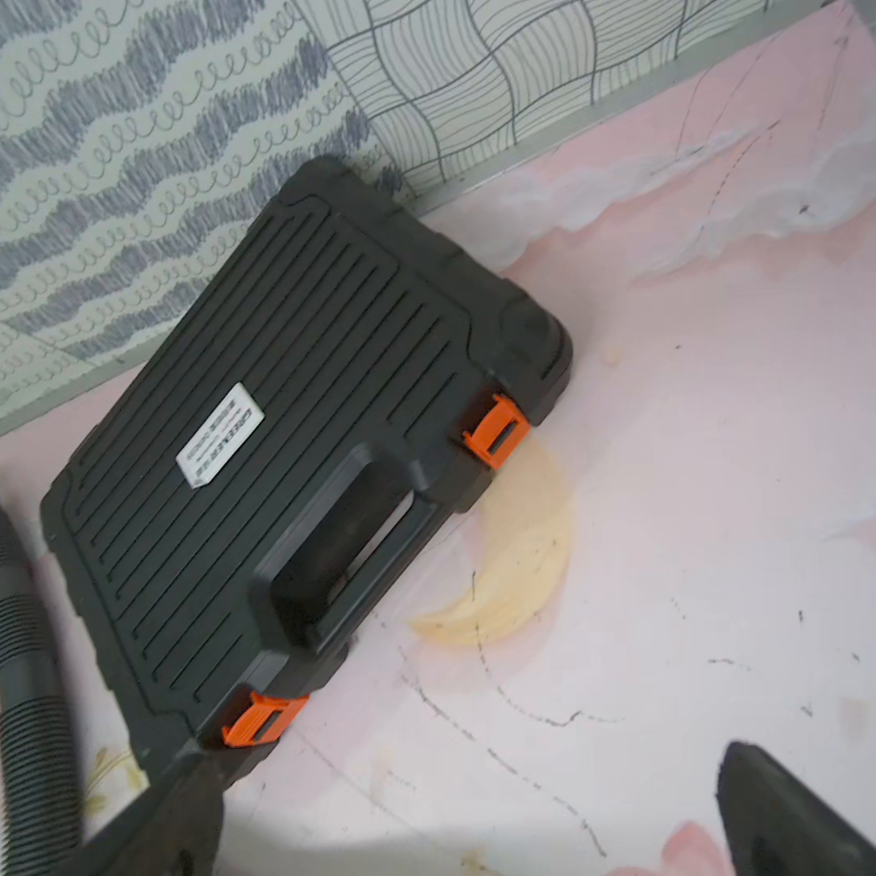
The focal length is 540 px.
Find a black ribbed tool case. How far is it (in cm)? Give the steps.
Location: (324, 414)
Opposite edges: (104, 675), (458, 248)
Span in the image = √((458 - 104)² + (675 - 248)²) = 555 px
True span ≈ 35.5 cm
Distance = focal length · true span / span in the image = 540 · 35.5 / 555 = 34.5 cm
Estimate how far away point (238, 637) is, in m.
0.328
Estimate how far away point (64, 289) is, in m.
0.512
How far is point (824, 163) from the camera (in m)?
0.350
